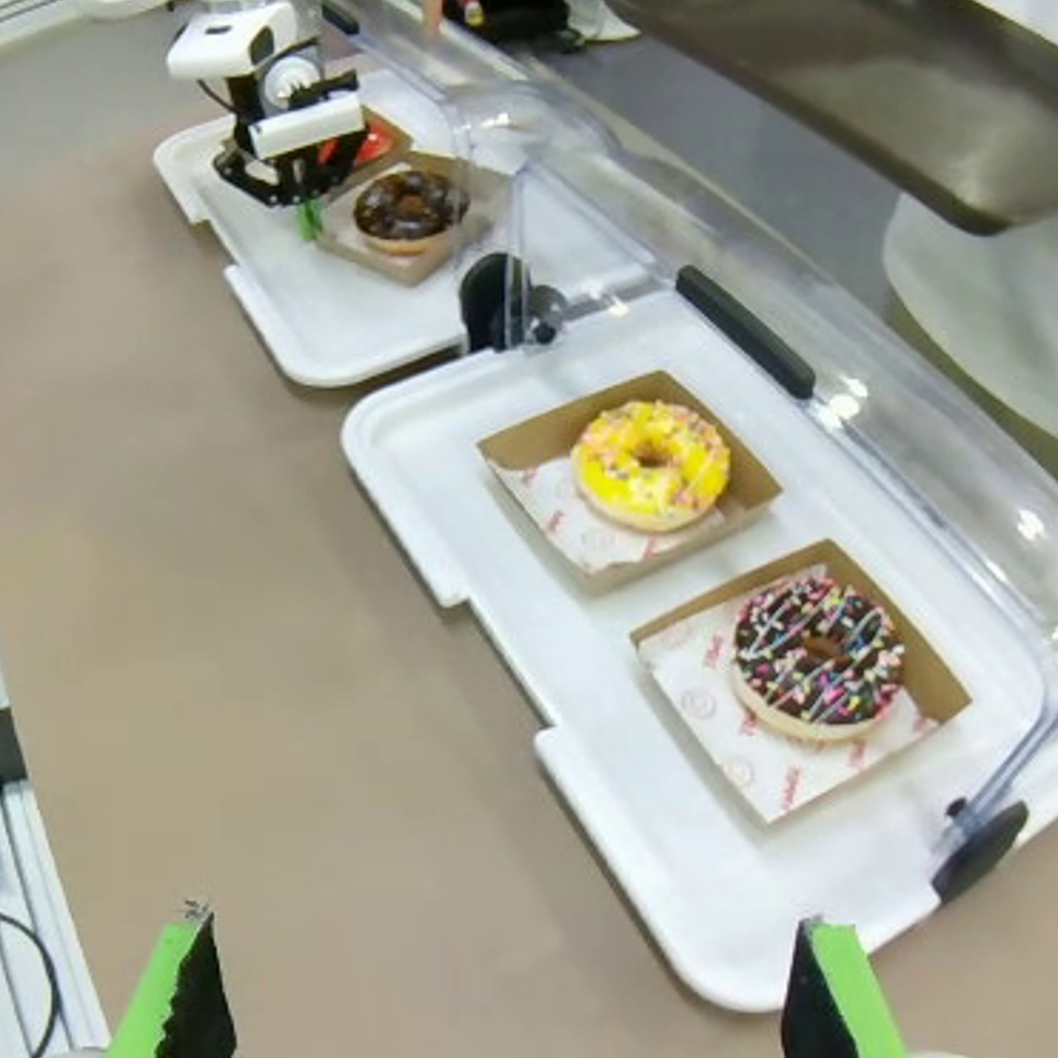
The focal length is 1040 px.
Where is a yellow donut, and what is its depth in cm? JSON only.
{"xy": [654, 463], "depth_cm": 62.1}
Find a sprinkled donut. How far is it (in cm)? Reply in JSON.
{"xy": [819, 654], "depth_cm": 51.9}
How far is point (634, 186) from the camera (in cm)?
50.6
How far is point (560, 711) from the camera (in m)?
0.536
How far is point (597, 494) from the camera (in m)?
0.609
